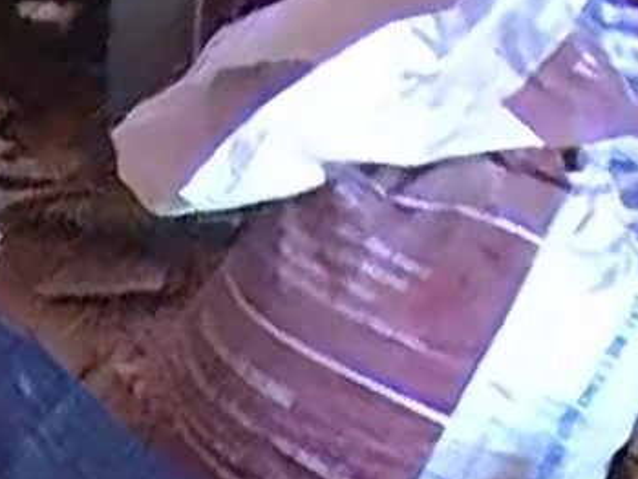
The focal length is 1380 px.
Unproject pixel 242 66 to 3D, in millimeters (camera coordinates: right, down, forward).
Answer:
(-53, -118, 956)

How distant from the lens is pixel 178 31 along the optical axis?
144.6 cm

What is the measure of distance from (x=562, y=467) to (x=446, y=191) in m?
0.195

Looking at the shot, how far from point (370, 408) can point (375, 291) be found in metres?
0.075

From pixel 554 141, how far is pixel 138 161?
11.01 inches

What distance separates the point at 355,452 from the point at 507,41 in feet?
0.949

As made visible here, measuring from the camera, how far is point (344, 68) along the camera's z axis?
93.5cm

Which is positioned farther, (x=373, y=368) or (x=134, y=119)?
(x=134, y=119)

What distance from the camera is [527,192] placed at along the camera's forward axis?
0.900m

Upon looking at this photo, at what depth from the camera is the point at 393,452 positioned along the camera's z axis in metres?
0.868

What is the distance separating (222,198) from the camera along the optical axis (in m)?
0.913

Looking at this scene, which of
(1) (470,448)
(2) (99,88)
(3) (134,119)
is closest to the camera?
(1) (470,448)

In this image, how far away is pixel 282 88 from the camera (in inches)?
36.67

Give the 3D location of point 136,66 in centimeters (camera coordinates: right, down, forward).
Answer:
(-19.7, -18.5, 149.5)

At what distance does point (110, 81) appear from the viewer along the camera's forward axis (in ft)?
4.987

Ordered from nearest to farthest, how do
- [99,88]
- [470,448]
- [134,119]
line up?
[470,448] < [134,119] < [99,88]

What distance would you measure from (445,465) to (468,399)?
1.74 inches

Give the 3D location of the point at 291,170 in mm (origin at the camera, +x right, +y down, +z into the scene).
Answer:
(-18, -45, 921)

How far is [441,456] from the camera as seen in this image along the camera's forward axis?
861mm

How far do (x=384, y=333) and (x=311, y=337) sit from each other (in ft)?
0.177

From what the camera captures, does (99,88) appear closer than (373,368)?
No

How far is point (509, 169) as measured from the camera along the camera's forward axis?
90.9cm

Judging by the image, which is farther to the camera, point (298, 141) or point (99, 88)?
point (99, 88)
